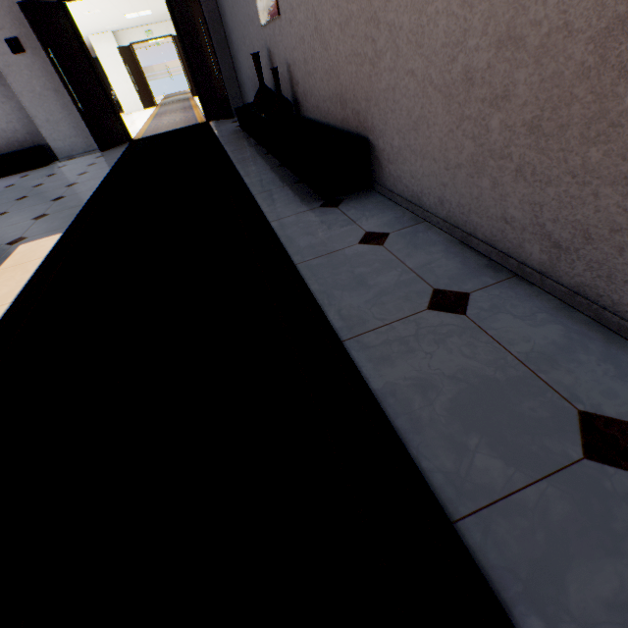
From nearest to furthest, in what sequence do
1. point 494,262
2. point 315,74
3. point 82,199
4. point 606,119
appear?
point 606,119 < point 494,262 < point 315,74 < point 82,199

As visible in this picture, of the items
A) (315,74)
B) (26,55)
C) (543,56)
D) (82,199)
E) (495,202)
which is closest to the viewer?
(543,56)

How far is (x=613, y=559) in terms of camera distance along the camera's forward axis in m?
0.73

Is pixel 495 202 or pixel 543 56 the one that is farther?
pixel 495 202

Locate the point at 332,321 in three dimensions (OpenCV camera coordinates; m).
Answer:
(0.09, 0.04, 1.51)

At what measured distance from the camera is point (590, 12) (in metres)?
0.95

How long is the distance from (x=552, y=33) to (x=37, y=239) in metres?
4.23

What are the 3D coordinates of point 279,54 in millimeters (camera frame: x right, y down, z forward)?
(-427, -3180, 3848)

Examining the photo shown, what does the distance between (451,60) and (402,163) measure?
69 cm

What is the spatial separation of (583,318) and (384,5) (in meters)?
1.98

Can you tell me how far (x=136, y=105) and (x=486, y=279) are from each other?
20038mm

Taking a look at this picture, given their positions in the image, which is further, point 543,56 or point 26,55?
point 26,55

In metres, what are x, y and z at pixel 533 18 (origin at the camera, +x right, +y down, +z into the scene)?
(0.77, -1.04, 1.10)

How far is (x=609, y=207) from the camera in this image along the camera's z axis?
1.08 meters

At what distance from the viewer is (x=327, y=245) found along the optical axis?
207 cm

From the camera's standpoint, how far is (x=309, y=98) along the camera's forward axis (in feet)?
11.1

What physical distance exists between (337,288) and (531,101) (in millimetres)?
1098

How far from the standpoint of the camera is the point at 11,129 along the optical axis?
6.85 m

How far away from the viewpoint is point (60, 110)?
21.8 ft

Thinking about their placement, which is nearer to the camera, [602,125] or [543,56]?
[602,125]

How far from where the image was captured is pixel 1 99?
6.55 meters

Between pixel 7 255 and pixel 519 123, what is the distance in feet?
13.7

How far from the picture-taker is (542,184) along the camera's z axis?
4.18 feet
